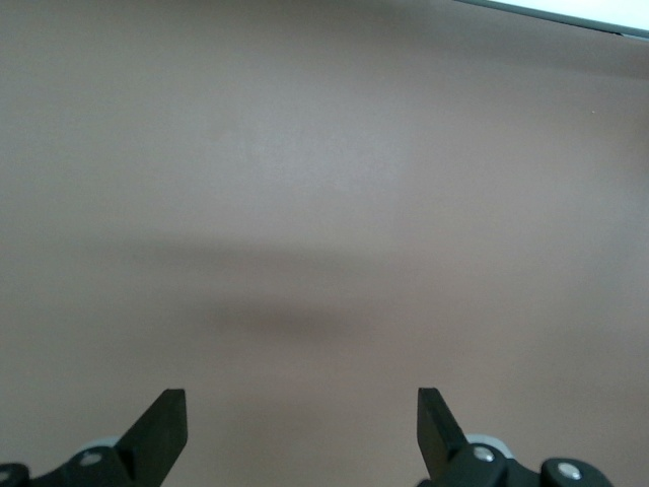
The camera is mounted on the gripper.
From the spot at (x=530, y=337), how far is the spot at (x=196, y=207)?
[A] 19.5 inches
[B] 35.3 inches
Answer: A
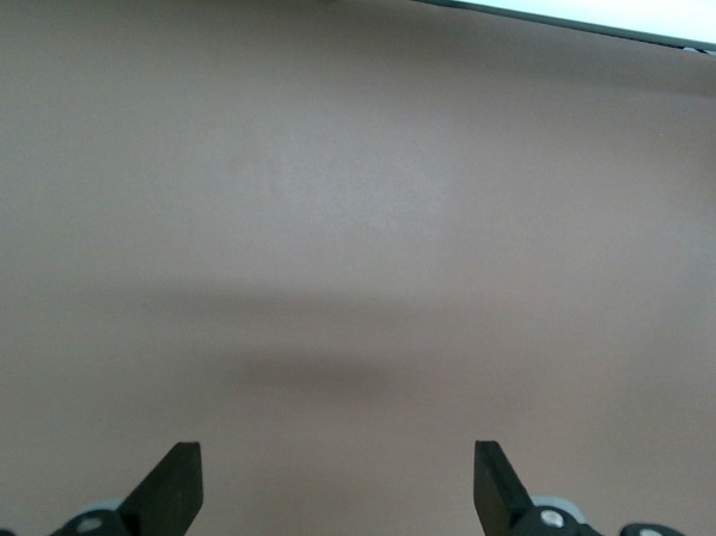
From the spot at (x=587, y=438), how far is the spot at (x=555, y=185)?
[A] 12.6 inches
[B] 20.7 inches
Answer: A
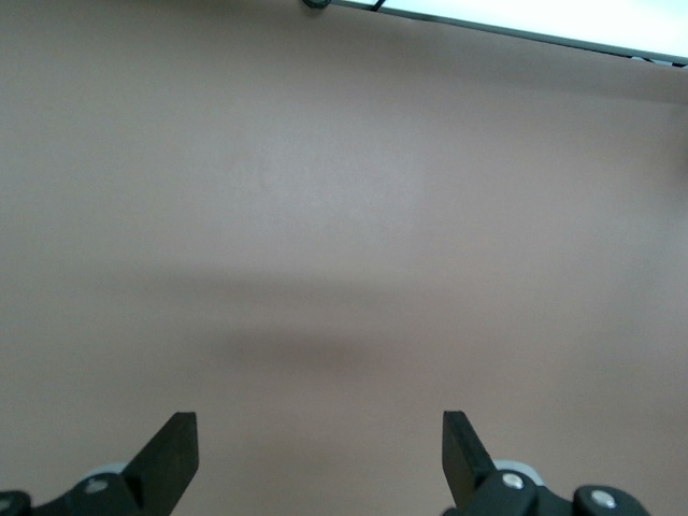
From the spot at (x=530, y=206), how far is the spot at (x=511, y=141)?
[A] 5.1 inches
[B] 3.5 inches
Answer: B
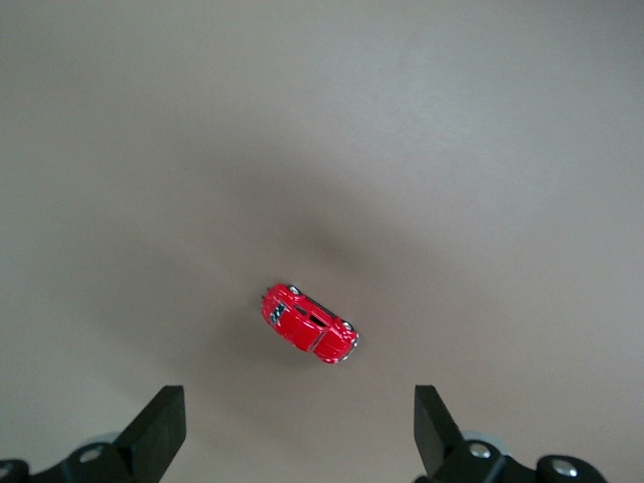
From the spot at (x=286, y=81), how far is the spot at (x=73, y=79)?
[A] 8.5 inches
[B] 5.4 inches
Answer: A
